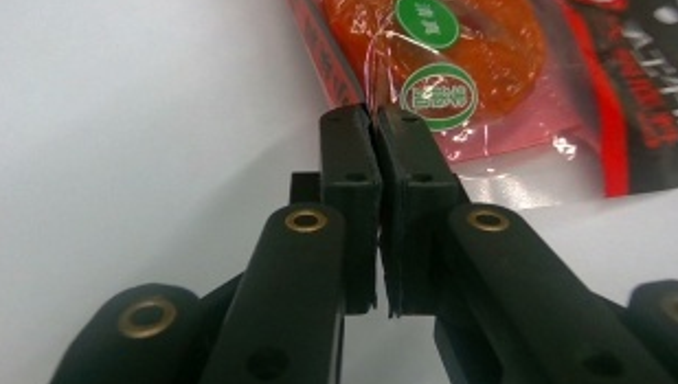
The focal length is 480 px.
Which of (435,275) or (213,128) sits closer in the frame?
(435,275)

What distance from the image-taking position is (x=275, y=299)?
6.1cm

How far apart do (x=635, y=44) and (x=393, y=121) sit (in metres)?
0.103

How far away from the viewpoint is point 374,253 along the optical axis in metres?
0.084

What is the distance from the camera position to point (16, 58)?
0.428ft

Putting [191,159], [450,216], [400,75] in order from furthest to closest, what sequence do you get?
[191,159] → [400,75] → [450,216]

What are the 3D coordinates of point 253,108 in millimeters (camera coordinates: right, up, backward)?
(-24, 24, -134)

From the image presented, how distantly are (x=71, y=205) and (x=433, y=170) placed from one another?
0.297 ft

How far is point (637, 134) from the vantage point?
0.127m

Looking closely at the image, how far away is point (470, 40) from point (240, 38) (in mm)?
70

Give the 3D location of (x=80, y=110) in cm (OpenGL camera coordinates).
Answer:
(-7.0, 2.2, -12.7)

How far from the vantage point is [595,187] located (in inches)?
5.32

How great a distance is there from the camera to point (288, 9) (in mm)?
149

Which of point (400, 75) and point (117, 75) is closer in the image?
point (400, 75)

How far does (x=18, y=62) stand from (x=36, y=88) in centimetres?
1.1

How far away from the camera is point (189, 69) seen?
136 millimetres

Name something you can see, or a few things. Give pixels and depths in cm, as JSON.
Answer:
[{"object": "snack packet", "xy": [486, 58], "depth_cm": 10.9}]

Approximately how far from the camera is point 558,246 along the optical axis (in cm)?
12.9
